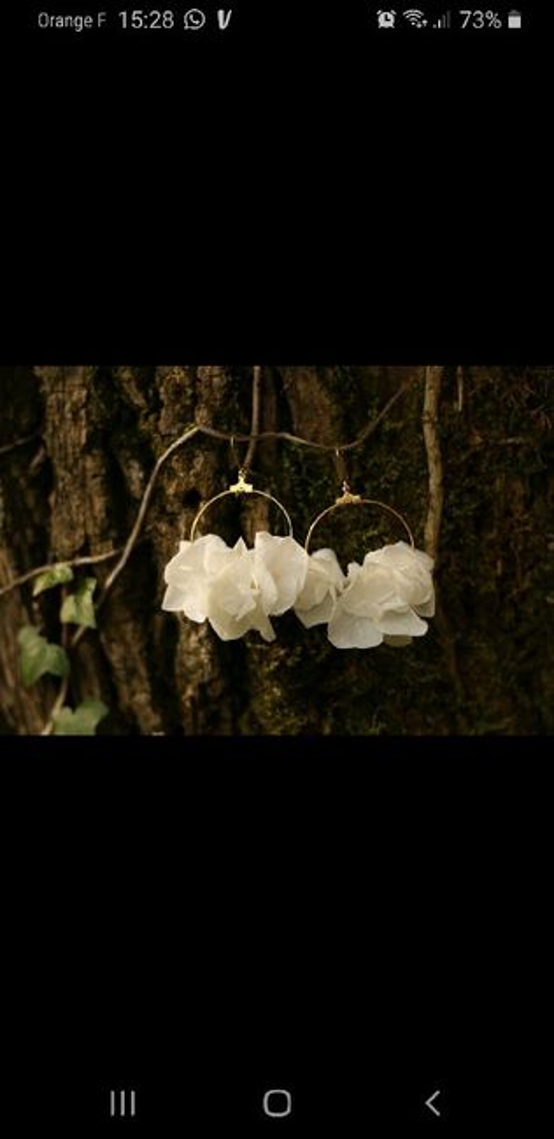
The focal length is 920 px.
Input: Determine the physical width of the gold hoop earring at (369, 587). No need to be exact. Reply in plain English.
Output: The real-world width of the gold hoop earring at (369, 587) is close to 4cm.
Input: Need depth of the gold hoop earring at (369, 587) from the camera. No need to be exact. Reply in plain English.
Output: Along the camera's viewing axis, the gold hoop earring at (369, 587) is 29cm out.
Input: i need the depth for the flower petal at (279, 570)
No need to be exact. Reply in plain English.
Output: Looking through the camera, the flower petal at (279, 570) is about 28cm away.
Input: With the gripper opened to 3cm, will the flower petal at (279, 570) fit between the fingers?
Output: yes
